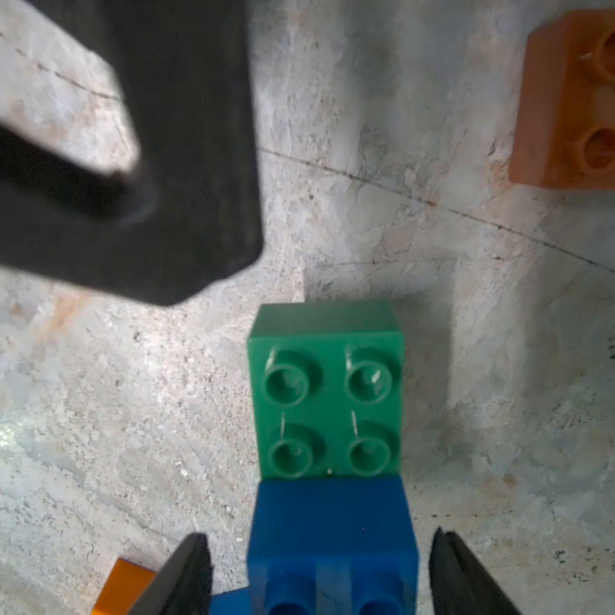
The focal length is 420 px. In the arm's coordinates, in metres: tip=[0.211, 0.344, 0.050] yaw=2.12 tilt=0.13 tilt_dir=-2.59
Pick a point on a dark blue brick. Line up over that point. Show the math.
Dark blue brick: at (335, 570)
Going straight down, the gripper lands at: (310, 557)
Error right in the image ≈ 0.005 m
Error up in the image ≈ 0.014 m, after correcting for the viewing angle (in raw pixels, the point is below the landing spot)
Image right, in the arm's axes = (cos(yaw), sin(yaw)) = (cos(2.12), sin(2.12)) = (-0.522, 0.853)
Image up, in the arm's axes = (-sin(yaw), cos(yaw)) = (-0.853, -0.522)
Move = error right × image right + error up × image up = 0.005 × (-0.522, 0.853) + 0.014 × (-0.853, -0.522) = (-0.015, -0.003) m
Goal = tip + move = (0.211, 0.344) + (-0.015, -0.003) = (0.196, 0.341) m
Length of the move = √((-0.015)² + (-0.003)²) = 0.015 m
Lined up before moving (within 0.02 m)? 0.015 < 0.02, so yes
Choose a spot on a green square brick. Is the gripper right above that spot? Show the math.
Green square brick: at (325, 393)
Going straight down, the gripper lands at: (310, 557)
Error right in the image ≈ 0.003 m
Error up in the image ≈ 0.037 m
Image right, in the arm's axes = (cos(yaw), sin(yaw)) = (cos(2.12), sin(2.12)) = (-0.522, 0.853)
Image up, in the arm's axes = (-sin(yaw), cos(yaw)) = (-0.853, -0.522)
Move = error right × image right + error up × image up = 0.003 × (-0.522, 0.853) + 0.037 × (-0.853, -0.522) = (-0.033, -0.017) m
Goal = tip + move = (0.211, 0.344) + (-0.033, -0.017) = (0.178, 0.327) m
Length of the move = √((-0.033)² + (-0.017)²) = 0.037 m
Lined up (within 0.02 m)? 0.037 ≥ 0.02, so no
